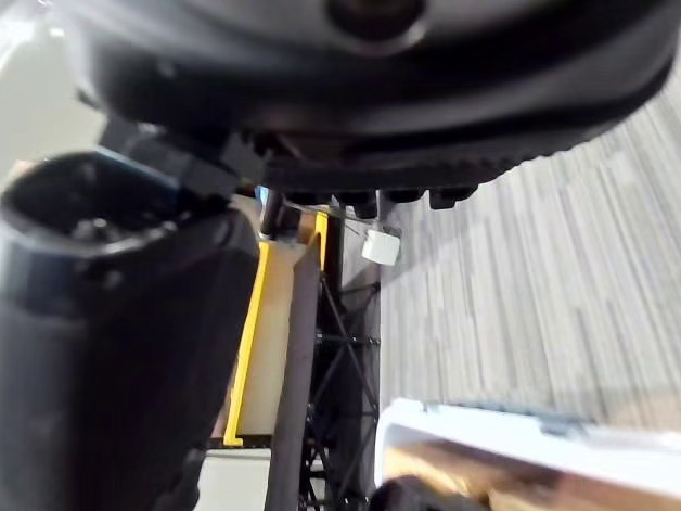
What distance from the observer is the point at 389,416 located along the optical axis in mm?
413

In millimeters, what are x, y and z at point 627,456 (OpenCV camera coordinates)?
(165, 115, 179)

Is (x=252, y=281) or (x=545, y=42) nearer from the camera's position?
(x=545, y=42)

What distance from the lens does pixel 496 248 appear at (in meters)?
1.072

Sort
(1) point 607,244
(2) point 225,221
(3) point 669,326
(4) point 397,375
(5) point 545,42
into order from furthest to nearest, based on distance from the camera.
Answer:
(4) point 397,375 → (1) point 607,244 → (3) point 669,326 → (2) point 225,221 → (5) point 545,42

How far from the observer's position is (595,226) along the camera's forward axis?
779 mm

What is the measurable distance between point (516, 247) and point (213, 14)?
110.2 centimetres

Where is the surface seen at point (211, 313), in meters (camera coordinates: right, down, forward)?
(-0.026, 0.012, 0.066)

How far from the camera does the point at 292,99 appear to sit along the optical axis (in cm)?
4.9

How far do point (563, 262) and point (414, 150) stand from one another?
965 mm

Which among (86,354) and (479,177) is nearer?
(86,354)

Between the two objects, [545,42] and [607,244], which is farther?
[607,244]

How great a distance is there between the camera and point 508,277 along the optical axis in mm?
1002

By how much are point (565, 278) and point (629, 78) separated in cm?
94.9

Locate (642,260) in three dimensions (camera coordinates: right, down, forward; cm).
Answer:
(64.0, 1.2, 67.4)

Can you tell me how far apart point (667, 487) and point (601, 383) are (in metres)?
0.693

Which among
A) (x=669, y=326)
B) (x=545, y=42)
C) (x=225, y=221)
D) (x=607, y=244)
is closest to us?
(x=545, y=42)

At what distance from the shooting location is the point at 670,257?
2.059 feet

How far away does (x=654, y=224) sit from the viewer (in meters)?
0.664

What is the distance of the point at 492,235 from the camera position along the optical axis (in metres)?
1.101

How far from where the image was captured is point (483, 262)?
1.115 meters

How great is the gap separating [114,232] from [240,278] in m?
0.026

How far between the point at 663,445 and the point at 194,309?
0.249 meters
